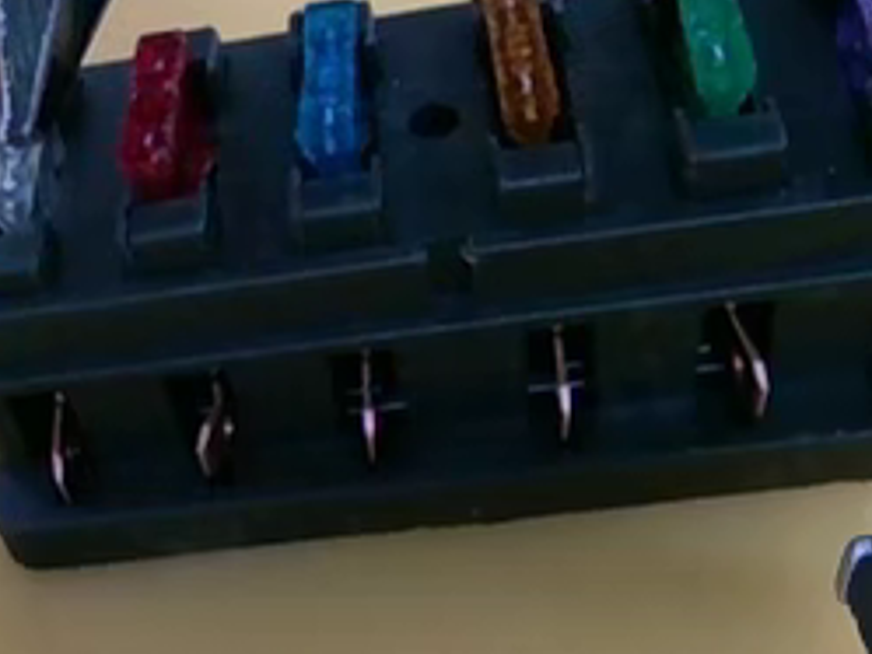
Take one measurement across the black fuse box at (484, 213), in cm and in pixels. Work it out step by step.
Real span ~ 5.1 cm
Endpoints: (462, 5), (518, 516)
Span in the image = sqrt((518 - 462)**2 + (516 - 5)**2) = 514 px
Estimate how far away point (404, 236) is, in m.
0.12
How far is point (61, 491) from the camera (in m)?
0.13
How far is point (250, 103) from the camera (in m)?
0.13
